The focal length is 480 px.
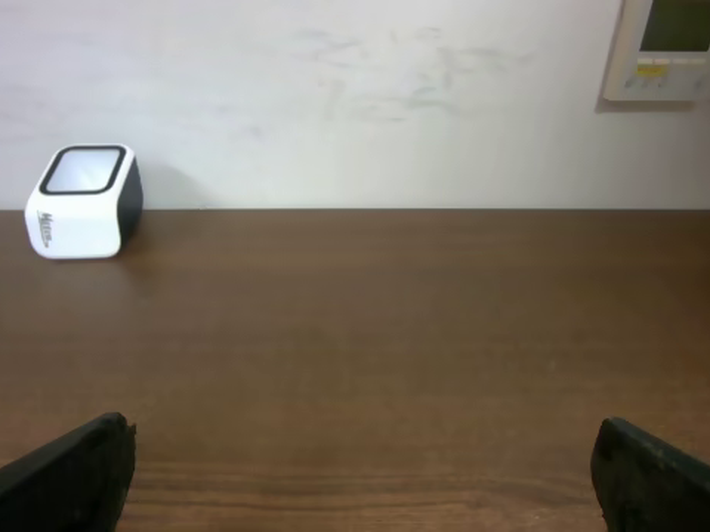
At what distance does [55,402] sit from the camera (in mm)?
331

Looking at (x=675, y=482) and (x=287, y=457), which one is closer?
(x=675, y=482)

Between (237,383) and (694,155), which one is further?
(694,155)

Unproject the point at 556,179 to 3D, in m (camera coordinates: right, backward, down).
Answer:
(0.272, -0.641, -0.117)

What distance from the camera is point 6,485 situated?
6.5 centimetres

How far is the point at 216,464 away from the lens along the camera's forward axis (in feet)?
0.950

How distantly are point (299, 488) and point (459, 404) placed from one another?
0.125m

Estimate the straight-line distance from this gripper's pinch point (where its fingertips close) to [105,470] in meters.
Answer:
0.047

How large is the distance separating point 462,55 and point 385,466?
467 millimetres

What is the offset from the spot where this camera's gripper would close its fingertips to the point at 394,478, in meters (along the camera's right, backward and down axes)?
(0.022, -0.188, 0.091)

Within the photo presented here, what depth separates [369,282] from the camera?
1.570ft

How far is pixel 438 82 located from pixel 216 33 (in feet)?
0.854

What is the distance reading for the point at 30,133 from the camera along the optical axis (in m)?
0.581

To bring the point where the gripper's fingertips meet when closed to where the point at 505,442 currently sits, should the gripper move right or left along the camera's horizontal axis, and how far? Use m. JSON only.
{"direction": "right", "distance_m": 0.096}

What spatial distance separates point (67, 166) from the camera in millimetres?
524

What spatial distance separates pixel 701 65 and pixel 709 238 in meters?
0.212

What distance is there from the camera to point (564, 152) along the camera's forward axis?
62.2 cm

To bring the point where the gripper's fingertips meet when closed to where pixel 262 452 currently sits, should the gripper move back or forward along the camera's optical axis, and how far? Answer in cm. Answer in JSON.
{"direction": "forward", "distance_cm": 20.3}

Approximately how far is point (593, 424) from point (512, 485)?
8.3 cm

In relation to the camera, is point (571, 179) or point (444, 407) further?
point (571, 179)

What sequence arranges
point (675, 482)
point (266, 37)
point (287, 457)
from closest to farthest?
point (675, 482) < point (287, 457) < point (266, 37)

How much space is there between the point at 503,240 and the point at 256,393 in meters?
0.358

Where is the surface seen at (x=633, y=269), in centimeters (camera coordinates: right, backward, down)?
(30.1, -51.1, 0.4)

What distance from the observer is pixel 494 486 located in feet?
0.915

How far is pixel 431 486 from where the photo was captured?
27.8 centimetres

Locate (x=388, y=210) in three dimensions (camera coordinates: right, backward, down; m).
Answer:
(0.045, -0.642, -0.074)

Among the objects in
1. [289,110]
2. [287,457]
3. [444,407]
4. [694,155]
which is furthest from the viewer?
[694,155]
